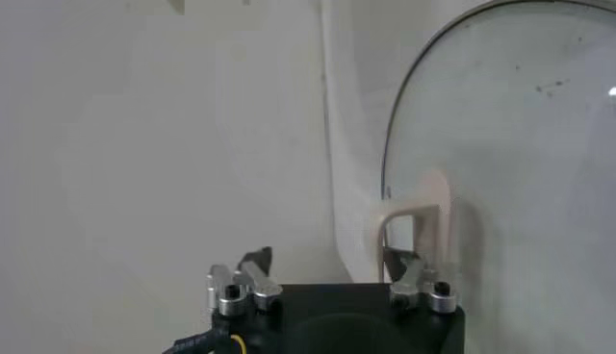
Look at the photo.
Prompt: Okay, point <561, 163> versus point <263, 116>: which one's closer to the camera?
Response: point <561, 163>

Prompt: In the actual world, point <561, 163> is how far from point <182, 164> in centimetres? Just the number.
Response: 55.1

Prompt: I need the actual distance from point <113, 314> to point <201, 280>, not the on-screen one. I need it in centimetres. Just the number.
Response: 17.6

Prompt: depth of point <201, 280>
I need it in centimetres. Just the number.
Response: 61.8

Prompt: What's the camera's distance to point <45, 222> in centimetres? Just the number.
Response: 54.5

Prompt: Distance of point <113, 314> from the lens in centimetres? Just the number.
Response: 59.9

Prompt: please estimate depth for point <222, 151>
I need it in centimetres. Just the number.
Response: 58.0

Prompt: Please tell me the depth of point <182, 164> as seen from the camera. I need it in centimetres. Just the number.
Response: 57.0

